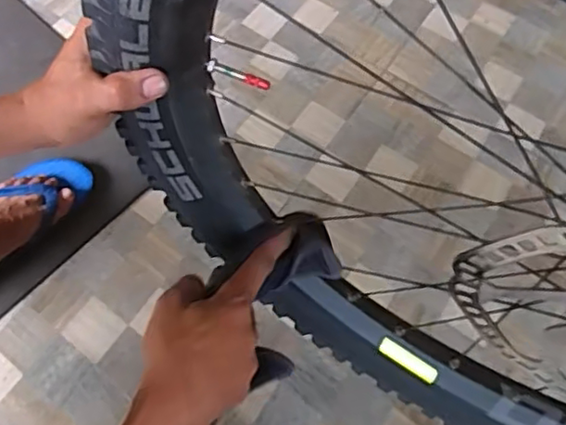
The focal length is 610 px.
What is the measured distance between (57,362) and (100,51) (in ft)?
1.898

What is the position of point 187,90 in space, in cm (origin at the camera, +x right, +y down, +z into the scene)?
(-6.4, -8.2, 39.1)

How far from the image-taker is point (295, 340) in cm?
88.5

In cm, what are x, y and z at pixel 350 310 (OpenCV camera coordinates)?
(5.6, 8.1, 58.6)

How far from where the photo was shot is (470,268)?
348mm

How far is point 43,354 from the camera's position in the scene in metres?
0.820

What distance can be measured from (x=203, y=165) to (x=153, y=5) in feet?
0.537

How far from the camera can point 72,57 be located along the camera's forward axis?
39.1 cm

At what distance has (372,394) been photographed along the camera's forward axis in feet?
2.830

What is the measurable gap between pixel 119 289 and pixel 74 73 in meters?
0.526

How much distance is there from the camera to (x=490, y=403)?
601 millimetres

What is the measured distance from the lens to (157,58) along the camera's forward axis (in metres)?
0.356

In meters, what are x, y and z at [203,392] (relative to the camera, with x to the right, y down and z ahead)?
(-0.058, 0.118, 0.442)

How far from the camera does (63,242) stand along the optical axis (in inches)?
34.52

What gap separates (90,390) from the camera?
0.810 metres
